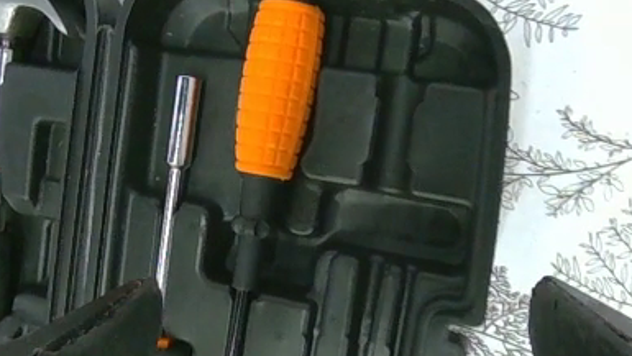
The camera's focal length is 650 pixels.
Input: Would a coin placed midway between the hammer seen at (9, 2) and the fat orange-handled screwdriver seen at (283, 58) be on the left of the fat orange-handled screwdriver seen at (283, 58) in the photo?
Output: Yes
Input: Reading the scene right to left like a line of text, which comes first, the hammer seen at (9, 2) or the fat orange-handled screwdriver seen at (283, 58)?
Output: The fat orange-handled screwdriver
